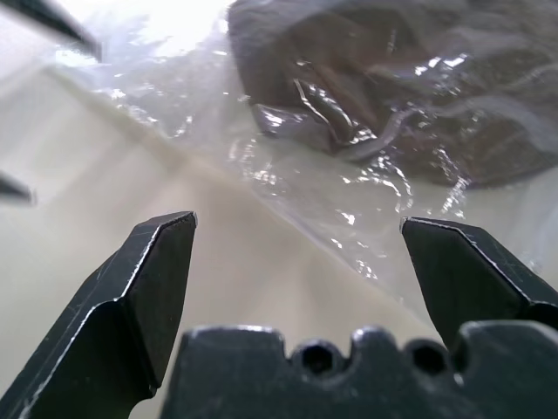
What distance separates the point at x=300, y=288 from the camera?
5.8 inches
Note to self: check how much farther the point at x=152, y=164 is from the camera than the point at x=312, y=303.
2.4 inches
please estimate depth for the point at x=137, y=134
8.4 inches
